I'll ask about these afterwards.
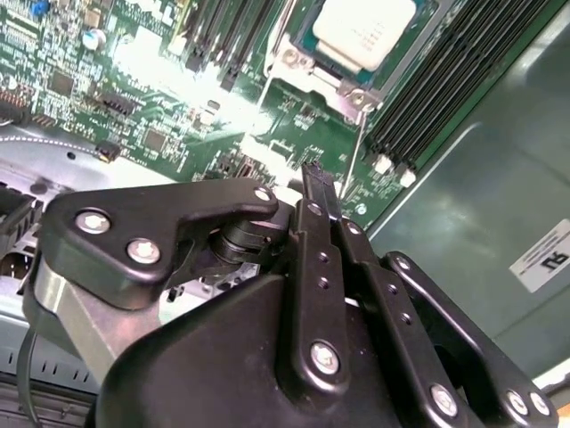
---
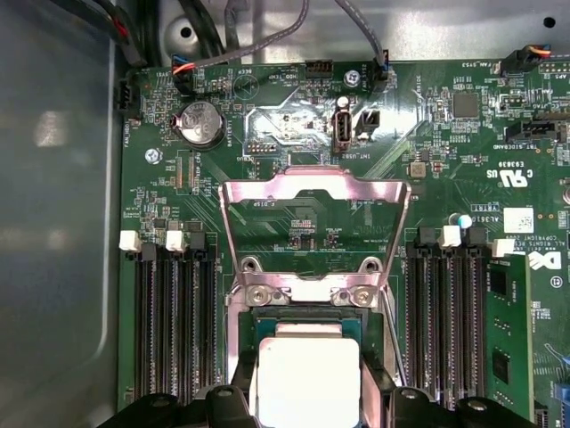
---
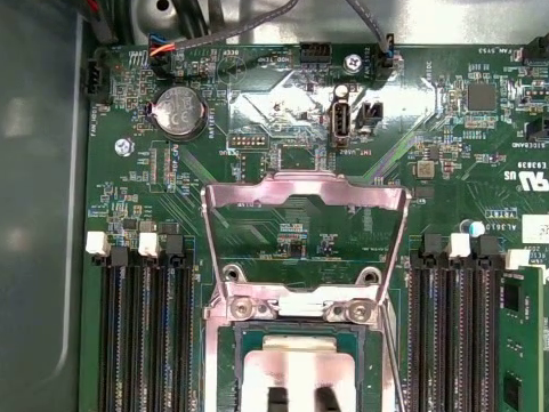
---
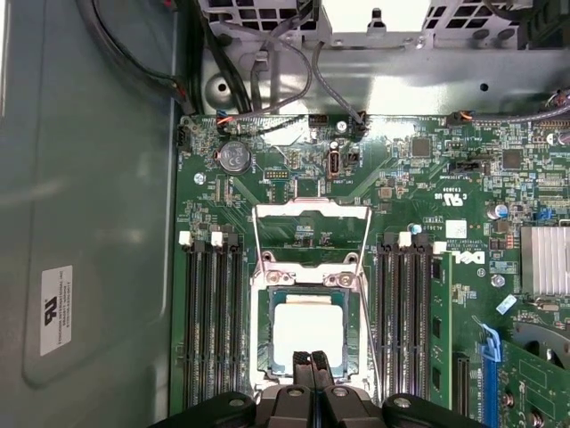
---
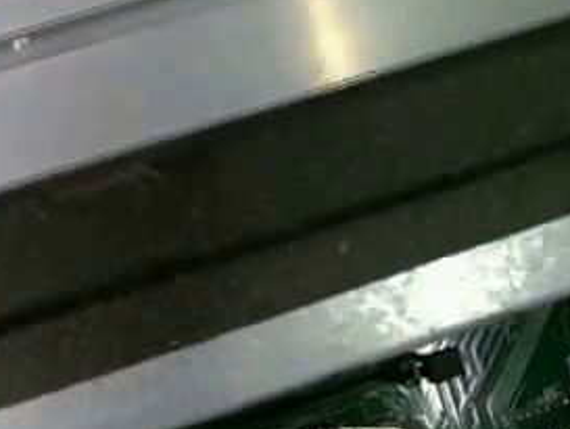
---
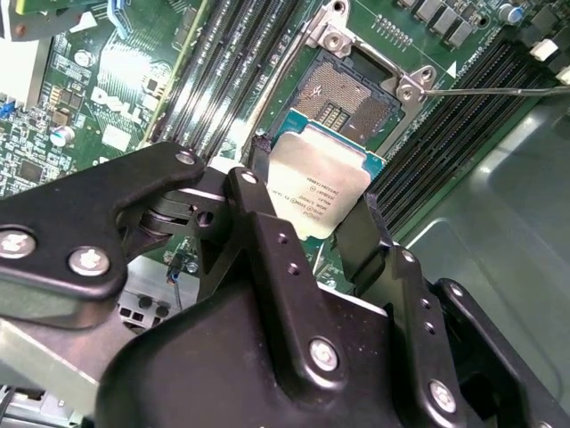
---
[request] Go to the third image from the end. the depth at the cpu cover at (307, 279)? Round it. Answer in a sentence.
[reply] That's 9 inches.
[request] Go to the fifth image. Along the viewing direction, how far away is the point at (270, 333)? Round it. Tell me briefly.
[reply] Roughly 2 inches from the viewpoint.
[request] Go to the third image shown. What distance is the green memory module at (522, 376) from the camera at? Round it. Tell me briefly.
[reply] About 6 inches from the camera.
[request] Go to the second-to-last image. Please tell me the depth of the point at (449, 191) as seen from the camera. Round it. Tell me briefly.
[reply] Close to 2 inches.
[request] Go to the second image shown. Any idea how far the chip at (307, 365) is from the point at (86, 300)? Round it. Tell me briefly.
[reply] Close to 4 inches.
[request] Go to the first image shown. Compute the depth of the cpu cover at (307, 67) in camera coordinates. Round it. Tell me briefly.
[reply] Close to 8 inches.
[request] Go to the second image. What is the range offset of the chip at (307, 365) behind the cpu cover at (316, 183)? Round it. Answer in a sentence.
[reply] The chip at (307, 365) sits 1 inch further back.
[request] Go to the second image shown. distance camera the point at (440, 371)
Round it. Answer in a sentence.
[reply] That's 6 inches.
